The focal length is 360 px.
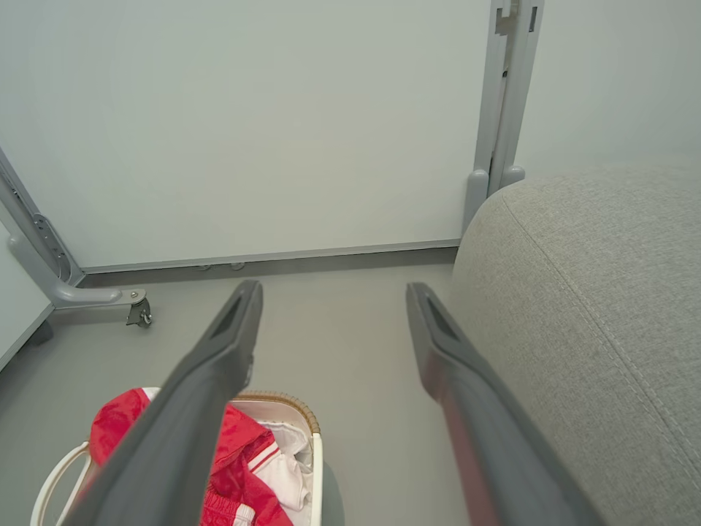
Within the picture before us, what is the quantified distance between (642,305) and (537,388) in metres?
0.100

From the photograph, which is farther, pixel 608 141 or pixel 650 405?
pixel 608 141

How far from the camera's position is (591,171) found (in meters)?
0.441

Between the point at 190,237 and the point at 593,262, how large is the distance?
79.7 centimetres

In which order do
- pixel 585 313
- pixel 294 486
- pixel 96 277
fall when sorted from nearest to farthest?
1. pixel 585 313
2. pixel 294 486
3. pixel 96 277

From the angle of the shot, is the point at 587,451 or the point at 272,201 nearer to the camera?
the point at 587,451

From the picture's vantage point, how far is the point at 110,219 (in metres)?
0.818

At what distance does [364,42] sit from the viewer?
0.634m

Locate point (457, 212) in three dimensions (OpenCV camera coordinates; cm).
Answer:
(23.1, -11.0, 81.6)

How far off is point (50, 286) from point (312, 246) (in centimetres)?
61.9

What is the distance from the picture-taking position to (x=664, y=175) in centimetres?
39.9

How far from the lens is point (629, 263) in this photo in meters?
0.306

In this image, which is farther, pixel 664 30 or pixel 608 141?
pixel 608 141

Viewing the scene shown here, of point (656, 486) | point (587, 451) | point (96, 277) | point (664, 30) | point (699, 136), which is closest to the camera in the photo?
point (656, 486)

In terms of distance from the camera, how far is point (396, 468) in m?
0.520

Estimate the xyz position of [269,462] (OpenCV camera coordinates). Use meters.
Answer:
(-0.107, 0.262, 0.444)

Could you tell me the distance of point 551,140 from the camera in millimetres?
732

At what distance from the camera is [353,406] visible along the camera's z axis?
2.006 ft

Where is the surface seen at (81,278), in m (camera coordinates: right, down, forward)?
(-0.740, 0.040, 0.916)

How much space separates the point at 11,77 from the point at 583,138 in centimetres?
110.8

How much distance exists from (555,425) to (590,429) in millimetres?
32

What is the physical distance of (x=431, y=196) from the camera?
79.5 cm

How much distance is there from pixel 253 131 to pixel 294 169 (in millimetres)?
107
